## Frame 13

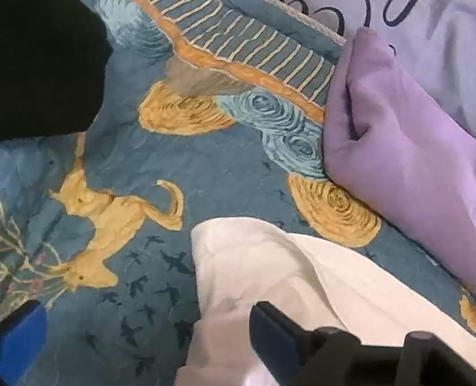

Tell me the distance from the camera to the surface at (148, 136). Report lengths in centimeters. approximately 33.6 cm
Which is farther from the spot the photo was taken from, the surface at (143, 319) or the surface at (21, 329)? the surface at (143, 319)
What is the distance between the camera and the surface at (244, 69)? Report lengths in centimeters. approximately 40.8 cm
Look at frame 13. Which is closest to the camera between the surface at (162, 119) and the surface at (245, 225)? the surface at (245, 225)
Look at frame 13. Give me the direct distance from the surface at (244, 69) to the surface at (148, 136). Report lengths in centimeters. approximately 13.1 cm
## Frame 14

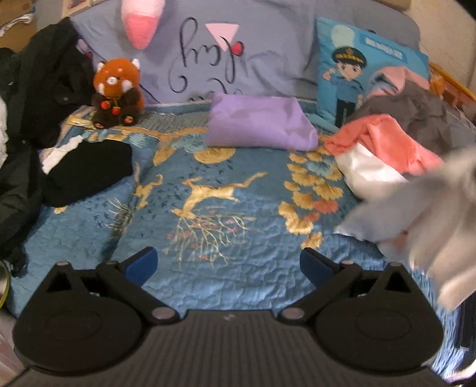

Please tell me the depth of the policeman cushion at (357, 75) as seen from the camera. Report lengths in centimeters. approximately 47.3 cm
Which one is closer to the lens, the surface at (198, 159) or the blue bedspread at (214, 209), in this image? the blue bedspread at (214, 209)
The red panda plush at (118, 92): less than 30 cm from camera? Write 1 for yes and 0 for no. 0
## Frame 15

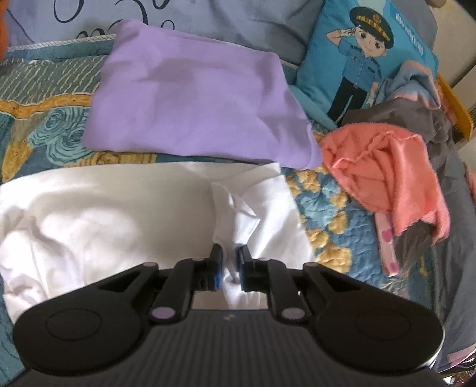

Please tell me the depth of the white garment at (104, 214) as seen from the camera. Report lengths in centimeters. approximately 15.9 cm
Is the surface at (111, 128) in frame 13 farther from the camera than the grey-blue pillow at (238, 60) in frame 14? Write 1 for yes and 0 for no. 0
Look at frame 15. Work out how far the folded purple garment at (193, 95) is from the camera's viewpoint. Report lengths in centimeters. approximately 19.8 cm
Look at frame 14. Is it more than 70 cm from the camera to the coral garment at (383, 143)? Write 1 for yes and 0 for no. 0
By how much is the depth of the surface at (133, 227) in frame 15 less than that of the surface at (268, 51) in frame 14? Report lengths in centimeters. 40.9 cm
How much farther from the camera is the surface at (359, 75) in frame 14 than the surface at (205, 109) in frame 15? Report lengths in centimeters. 26.8 cm
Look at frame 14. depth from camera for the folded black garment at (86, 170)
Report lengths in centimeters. approximately 46.7 cm
